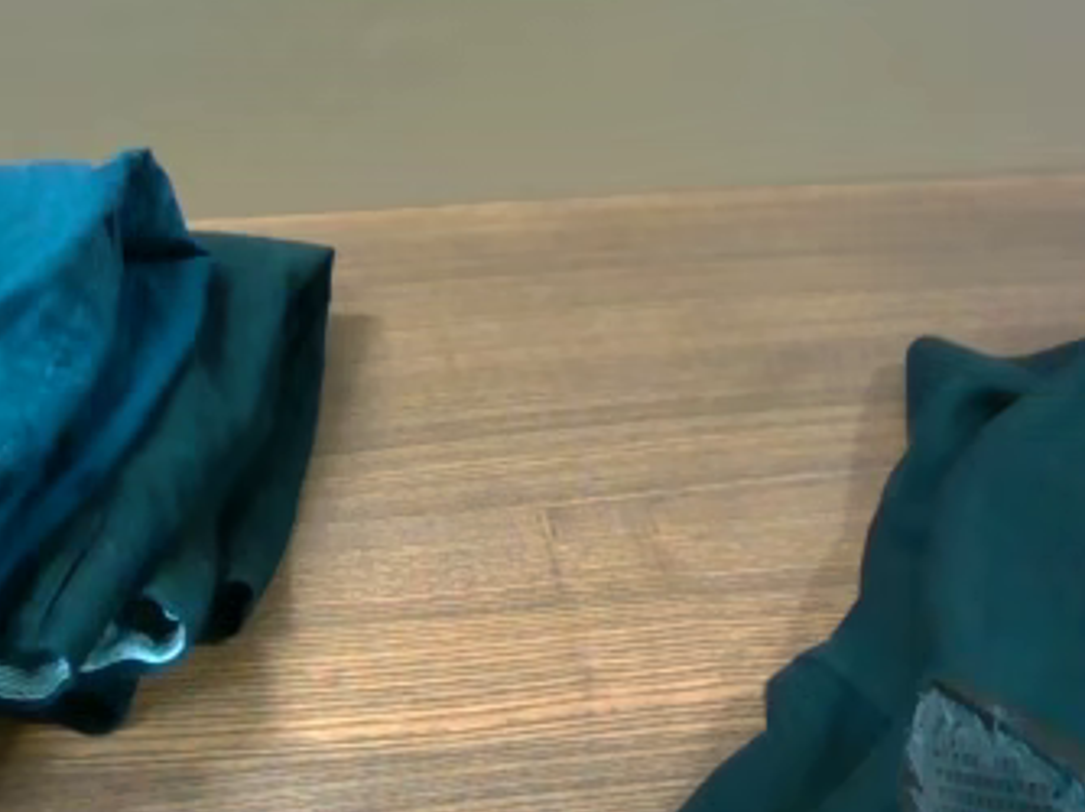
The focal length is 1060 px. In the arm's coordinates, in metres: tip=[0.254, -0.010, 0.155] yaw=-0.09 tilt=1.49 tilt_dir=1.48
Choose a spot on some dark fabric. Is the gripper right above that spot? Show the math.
Dark fabric: at (147, 583)
Spot straight below the gripper: below the picture
Gap right in the picture ~ -0.073 m
Gap up in the picture ~ 0.147 m
Picture right, in the arm's axes = (cos(yaw), sin(yaw)) = (cos(-0.09), sin(-0.09)) = (0.996, -0.090)
Picture up, in the arm's axes = (-sin(yaw), cos(yaw)) = (0.090, 0.996)
Move = gap right * picture right + gap up * picture up = -0.073 * (0.996, -0.090) + 0.147 * (0.090, 0.996) = (-0.059, 0.153) m
Goal = tip + move = (0.254, -0.010) + (-0.059, 0.153) = (0.195, 0.143) m
Distance to move = sqrt((-0.059)**2 + 0.153**2) = 0.164 m
Lined up (within 0.02 m)? 0.164 >= 0.02, so no
